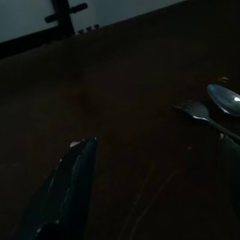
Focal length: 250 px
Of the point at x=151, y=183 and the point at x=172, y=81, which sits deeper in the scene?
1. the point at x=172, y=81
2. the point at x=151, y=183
1
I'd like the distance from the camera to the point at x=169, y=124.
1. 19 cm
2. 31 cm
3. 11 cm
2
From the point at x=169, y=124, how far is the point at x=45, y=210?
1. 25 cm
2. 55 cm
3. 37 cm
1
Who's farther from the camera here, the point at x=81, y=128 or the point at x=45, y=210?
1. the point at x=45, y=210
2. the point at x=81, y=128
2
